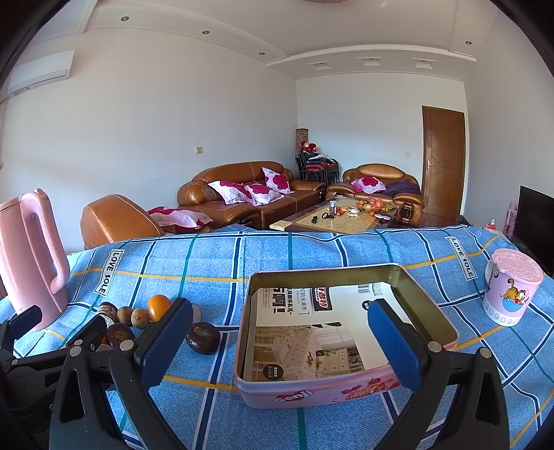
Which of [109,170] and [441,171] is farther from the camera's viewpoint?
[441,171]

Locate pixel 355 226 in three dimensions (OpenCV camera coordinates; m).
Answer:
(0.558, -0.090, 1.498)

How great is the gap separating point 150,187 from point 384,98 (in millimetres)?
4192

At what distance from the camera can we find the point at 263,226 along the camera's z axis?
2.175m

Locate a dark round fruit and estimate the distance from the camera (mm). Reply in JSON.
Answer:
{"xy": [203, 338], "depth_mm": 193}

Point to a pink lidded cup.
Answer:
[511, 289]

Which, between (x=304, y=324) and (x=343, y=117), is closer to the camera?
(x=304, y=324)

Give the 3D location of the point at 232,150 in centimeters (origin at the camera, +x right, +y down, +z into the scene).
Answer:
(-68.7, -129.1, 289.8)

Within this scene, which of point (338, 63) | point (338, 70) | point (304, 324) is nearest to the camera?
point (304, 324)

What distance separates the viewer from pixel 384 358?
0.173 metres

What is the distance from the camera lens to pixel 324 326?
0.744 feet

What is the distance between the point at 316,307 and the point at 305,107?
4720 millimetres

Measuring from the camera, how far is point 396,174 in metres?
3.131

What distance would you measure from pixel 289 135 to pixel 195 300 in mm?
4286

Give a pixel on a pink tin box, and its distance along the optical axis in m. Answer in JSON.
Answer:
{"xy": [429, 328], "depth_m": 0.175}

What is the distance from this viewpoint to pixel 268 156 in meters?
3.552

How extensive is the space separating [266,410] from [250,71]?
13.000 ft

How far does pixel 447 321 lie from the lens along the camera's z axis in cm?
14.9

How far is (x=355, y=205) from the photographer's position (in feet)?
6.526

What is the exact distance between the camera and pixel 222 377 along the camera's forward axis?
0.166 metres
